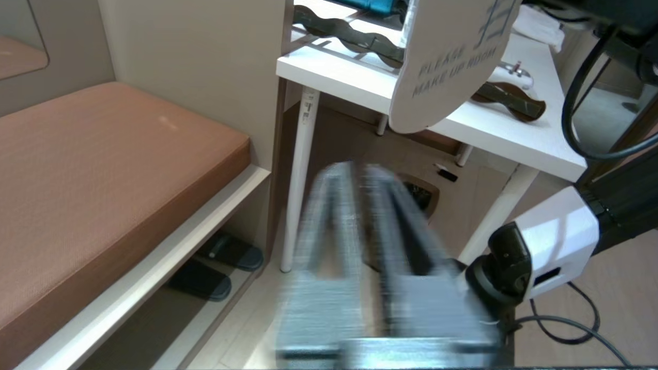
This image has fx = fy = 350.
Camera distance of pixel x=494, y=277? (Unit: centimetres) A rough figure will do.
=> About 49 centimetres.
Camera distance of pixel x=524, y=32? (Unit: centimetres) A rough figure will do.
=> About 112 centimetres.
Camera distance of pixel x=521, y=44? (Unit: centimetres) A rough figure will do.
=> About 107 centimetres.
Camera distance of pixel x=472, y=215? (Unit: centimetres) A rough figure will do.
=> About 155 centimetres.
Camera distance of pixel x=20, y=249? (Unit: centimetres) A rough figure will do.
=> About 49 centimetres.
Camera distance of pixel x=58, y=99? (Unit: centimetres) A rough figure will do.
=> About 79 centimetres.
